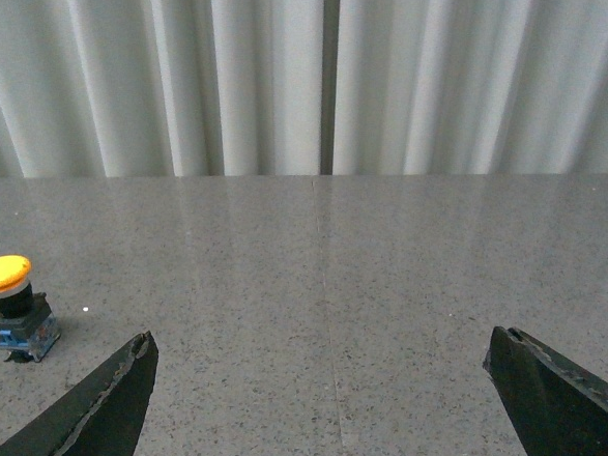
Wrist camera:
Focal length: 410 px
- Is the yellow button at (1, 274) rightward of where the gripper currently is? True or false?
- false
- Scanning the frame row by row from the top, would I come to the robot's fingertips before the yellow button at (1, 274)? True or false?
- false
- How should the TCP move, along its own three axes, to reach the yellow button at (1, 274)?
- 7.9 inches left, 3.5 inches down, 6.4 inches forward
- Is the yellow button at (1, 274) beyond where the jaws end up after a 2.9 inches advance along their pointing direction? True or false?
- true
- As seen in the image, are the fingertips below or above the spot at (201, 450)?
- above
